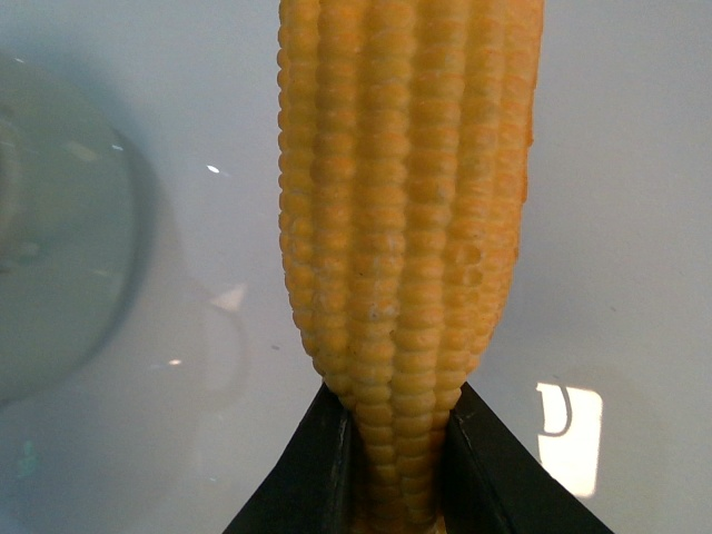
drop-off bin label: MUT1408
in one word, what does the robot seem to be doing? grasping
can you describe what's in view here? a yellow ear of corn fills the middle of the view, with its lower end between two black gripper fingers. behind it is a pale, shiny surface with some bright reflections. part of a round, pale greenish object shows at the left edge.
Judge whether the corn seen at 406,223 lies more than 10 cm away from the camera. No
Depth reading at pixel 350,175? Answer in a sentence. From the lens, pixel 350,175 is about 6.7 cm away.
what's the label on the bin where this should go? the drop-off bin label is MUT1408.
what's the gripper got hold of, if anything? it's holding a yellow ear of corn between its black fingers.
